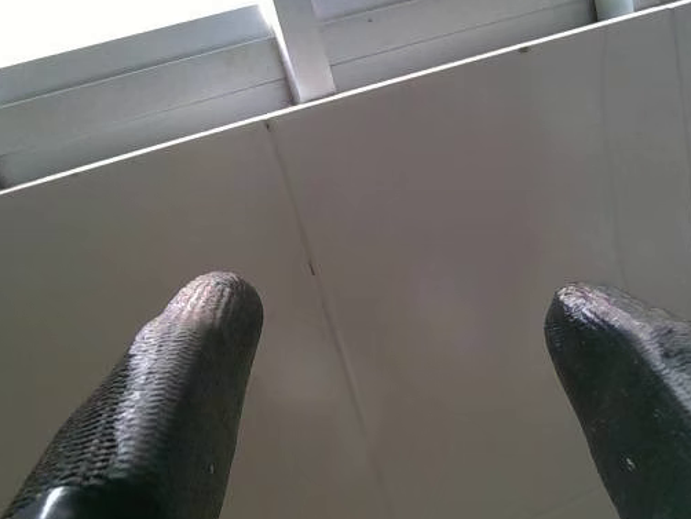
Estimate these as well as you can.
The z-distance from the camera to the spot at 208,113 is 29 centimetres.
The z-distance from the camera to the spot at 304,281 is 24 centimetres.
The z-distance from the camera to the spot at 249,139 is 22 centimetres.
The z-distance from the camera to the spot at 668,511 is 6 centimetres.
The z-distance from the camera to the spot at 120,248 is 22 centimetres.
